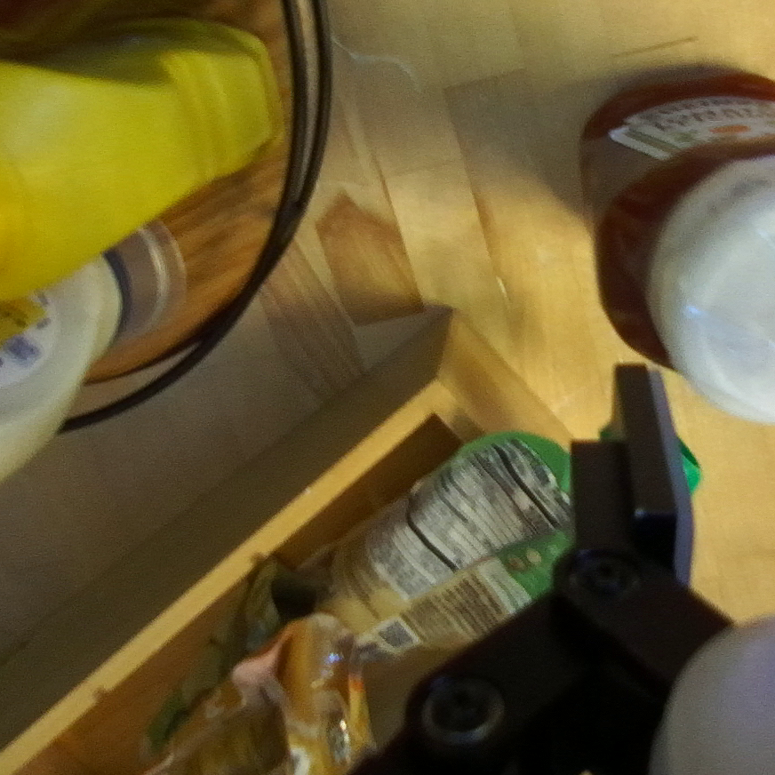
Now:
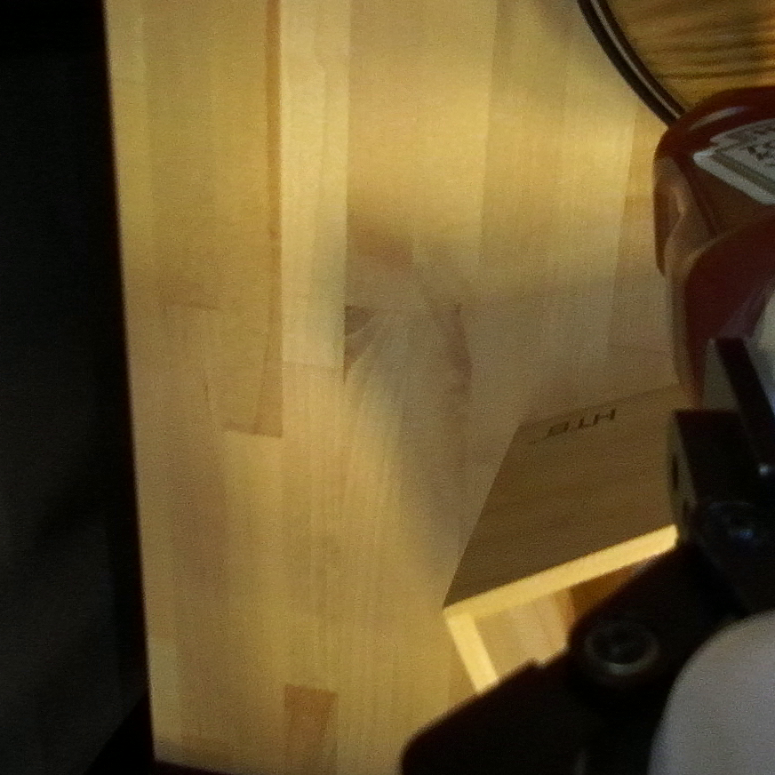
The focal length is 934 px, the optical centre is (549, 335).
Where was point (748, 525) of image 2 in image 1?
on the gripper
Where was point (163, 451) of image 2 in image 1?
out of view
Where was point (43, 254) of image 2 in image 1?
out of view
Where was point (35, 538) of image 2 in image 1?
out of view
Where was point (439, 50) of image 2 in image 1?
out of view
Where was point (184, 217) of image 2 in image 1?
out of view
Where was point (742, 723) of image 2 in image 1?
on the gripper
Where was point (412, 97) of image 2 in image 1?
out of view
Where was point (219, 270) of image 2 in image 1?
out of view
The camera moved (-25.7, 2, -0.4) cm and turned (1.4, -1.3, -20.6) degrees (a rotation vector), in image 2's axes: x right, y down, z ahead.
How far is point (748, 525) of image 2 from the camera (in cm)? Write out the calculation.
In image 1: it moves with the camera, so can't triangulate
Estimated depth ≈ 11.3 cm
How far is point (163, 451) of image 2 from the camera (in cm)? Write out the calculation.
In image 1: out of view, so can't triangulate
Estimated depth ≈ 43.3 cm
